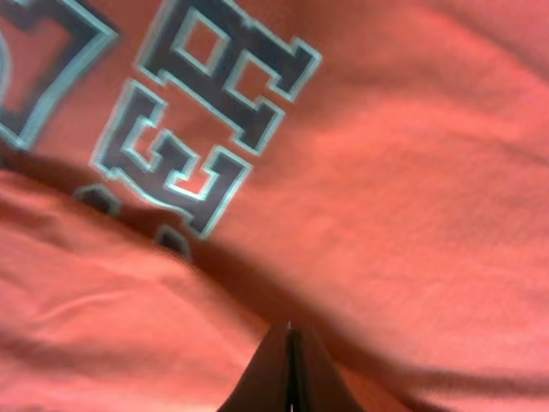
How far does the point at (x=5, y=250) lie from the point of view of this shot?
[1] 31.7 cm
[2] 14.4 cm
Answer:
[2]
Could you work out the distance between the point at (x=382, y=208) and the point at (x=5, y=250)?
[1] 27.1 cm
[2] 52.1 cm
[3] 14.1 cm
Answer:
[3]
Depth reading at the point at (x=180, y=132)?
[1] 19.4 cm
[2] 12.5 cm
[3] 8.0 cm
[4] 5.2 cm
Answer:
[2]
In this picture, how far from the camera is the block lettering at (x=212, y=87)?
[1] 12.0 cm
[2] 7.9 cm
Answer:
[1]
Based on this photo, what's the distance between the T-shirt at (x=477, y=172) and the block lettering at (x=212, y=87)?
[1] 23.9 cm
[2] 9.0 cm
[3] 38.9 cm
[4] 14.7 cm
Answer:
[2]
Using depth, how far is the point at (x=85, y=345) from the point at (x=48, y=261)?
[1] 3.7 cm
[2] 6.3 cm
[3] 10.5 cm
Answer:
[1]
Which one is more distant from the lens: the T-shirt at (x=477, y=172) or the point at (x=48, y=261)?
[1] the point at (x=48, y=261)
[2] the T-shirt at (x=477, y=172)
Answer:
[1]
